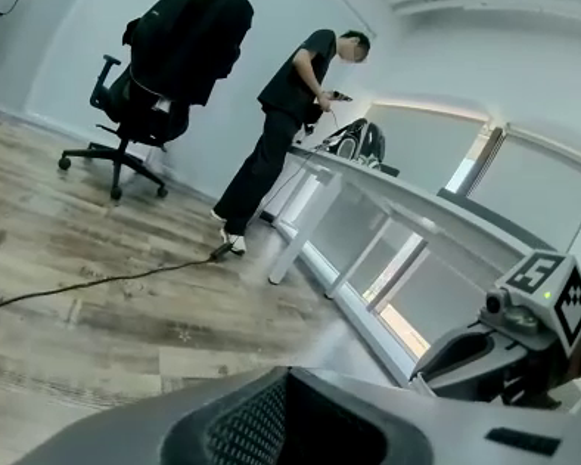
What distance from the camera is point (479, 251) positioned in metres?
0.513

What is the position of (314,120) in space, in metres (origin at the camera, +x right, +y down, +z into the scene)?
(0.169, -0.782, 1.490)

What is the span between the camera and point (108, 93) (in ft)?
2.647

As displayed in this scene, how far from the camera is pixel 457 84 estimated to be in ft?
4.438

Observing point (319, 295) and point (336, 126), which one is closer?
point (319, 295)

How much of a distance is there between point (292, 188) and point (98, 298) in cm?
214.2

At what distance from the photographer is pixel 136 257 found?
728mm

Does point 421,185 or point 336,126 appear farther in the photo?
point 336,126

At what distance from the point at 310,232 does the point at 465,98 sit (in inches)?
60.36

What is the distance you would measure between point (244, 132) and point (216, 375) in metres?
1.926

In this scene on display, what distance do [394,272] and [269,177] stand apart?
1.068 meters

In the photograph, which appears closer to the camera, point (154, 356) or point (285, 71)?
point (154, 356)

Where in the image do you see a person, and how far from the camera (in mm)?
(286, 133), 1380 mm

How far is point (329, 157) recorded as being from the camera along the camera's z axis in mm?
1141

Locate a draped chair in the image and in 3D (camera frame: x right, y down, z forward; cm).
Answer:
(161, 74), at (-51.5, -66.2, 75.0)

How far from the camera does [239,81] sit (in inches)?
67.41

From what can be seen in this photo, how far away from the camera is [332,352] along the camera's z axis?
0.920 metres

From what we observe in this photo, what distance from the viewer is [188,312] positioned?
0.657 meters

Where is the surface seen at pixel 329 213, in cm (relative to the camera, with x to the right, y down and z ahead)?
(36.4, -18.3, 207.5)
